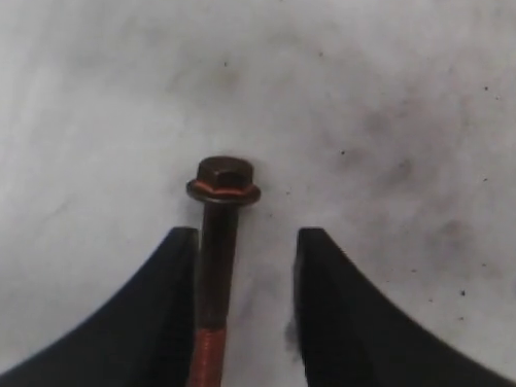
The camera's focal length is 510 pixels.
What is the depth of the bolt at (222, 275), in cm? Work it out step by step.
Physical span ≈ 6.0 cm
Endpoints: (222, 370), (223, 157)
Span in pixels = √((223 - 222)² + (370 - 157)²) = 213 px
Depth = focal length × physical span / span in pixels = 510 × 6.0 / 213 = 14.4 cm
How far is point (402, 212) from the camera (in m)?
0.151
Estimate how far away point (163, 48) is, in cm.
13.5
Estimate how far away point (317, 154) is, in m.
0.145
